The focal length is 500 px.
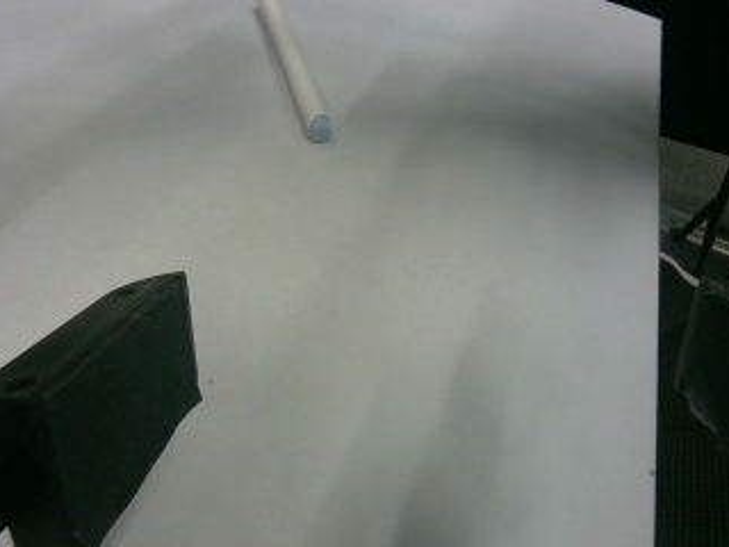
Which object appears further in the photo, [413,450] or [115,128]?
[115,128]

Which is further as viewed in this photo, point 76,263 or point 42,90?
point 42,90

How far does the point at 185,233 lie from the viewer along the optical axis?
20.3 cm

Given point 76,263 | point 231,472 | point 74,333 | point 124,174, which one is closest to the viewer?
point 74,333

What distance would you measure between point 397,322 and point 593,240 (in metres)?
0.108

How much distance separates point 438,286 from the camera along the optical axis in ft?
0.654

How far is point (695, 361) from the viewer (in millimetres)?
79

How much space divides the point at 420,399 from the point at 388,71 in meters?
0.211

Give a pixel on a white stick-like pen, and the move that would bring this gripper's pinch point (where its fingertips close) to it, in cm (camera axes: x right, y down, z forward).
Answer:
(295, 69), offset (-5.2, -11.7, 15.4)

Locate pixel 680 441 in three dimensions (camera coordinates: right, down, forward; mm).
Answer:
(111, 59, 167)

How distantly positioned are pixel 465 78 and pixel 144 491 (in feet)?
0.901

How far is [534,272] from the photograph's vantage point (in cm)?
21.0

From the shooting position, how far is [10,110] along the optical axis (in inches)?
9.42

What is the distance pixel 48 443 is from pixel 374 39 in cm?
31.6

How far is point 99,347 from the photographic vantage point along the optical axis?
2.64 inches

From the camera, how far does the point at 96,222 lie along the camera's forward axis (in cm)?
20.2

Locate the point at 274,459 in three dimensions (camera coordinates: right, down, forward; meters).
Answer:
(-0.027, 0.056, 0.151)

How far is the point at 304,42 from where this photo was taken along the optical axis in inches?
12.17
